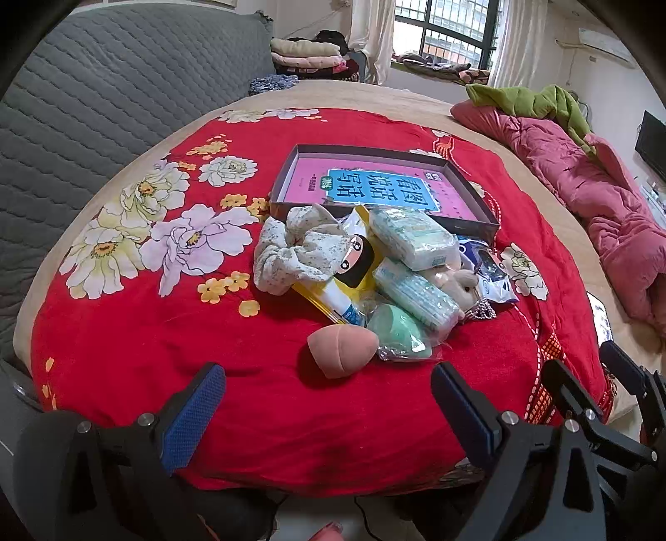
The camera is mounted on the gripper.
What's the z-distance of the floral cloth at column 300, row 250 from the camera? [millimeters] Digits only. Answer: 201
What's the z-distance of the pink sponge at column 341, row 350 from the camera? [millimeters] Digits only. Answer: 166
What's the range from the camera to the bag at column 396, row 333? [millimeters] Digits only. Answer: 184
what is distance of the shallow dark box at column 479, row 223 to the camera
[millimeters] Digits only. Answer: 281
